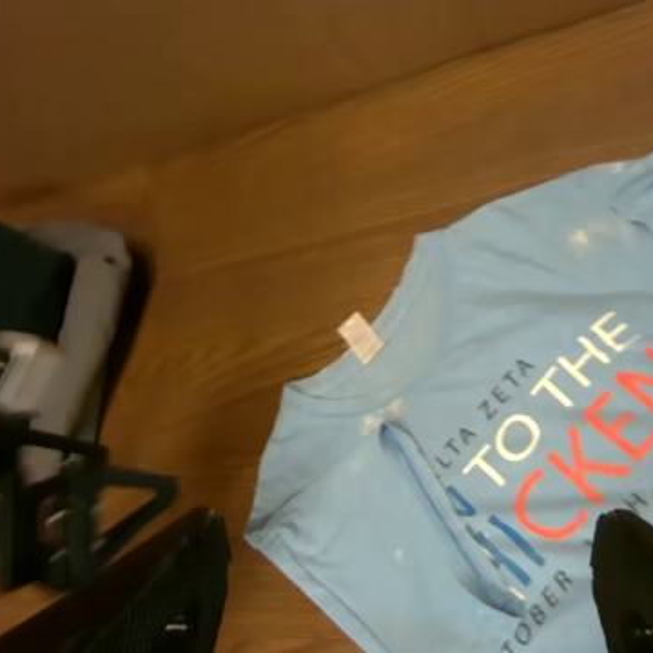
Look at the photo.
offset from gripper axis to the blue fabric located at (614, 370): Right 16.4 cm and down 16.0 cm.
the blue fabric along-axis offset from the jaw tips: 34.6 cm.
